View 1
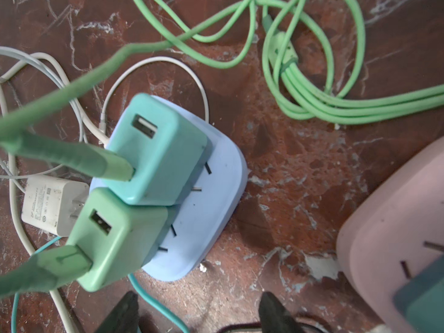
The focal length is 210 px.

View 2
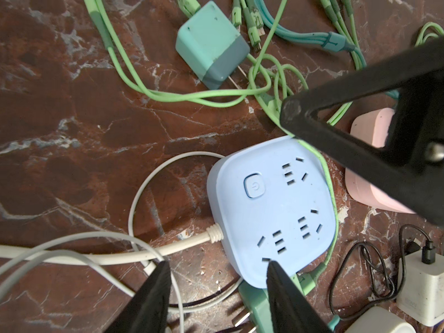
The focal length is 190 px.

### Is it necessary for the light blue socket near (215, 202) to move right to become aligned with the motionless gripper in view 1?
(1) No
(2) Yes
1

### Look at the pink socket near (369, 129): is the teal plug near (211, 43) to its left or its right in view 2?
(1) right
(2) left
2

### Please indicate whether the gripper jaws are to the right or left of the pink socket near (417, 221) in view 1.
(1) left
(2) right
1

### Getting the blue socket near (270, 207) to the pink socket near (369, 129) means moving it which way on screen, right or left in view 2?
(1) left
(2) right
2

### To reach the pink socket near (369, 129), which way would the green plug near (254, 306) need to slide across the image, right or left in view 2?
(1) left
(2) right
2

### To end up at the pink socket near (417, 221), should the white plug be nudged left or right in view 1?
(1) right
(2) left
1

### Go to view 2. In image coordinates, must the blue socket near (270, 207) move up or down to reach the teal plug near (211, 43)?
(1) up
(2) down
1

